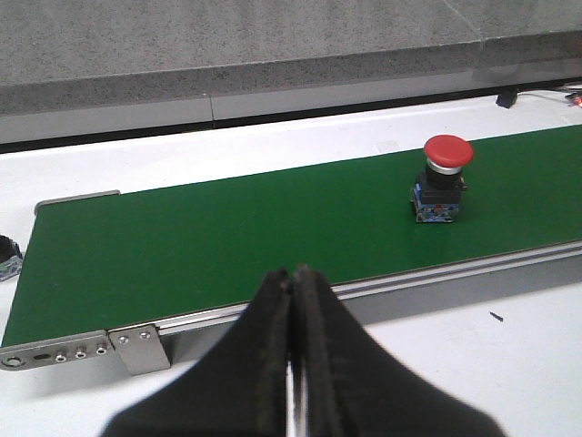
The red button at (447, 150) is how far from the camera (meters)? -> about 0.357 m
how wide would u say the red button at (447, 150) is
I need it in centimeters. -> about 3.7 cm
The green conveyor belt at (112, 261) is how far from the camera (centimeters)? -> about 37.5 cm
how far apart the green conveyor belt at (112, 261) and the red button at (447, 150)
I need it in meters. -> about 0.290 m
